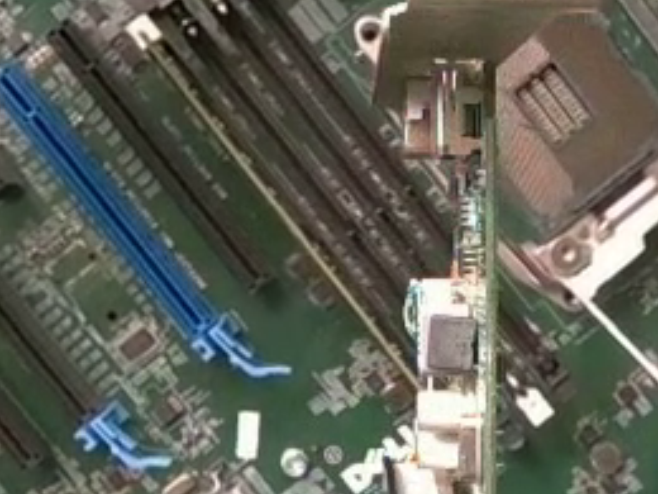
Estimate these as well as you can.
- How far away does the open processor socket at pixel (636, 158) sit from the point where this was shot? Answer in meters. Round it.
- The camera is 0.28 meters from the open processor socket at pixel (636, 158).
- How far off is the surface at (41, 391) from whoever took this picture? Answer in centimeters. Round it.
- Around 29 centimeters.
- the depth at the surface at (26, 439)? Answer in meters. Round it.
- I'd estimate 0.28 meters.
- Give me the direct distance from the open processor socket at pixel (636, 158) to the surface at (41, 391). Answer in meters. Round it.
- Looks like 0.18 meters.
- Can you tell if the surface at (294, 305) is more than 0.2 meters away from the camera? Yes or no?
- yes
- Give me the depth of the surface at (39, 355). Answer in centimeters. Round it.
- Somewhere near 28 centimeters.
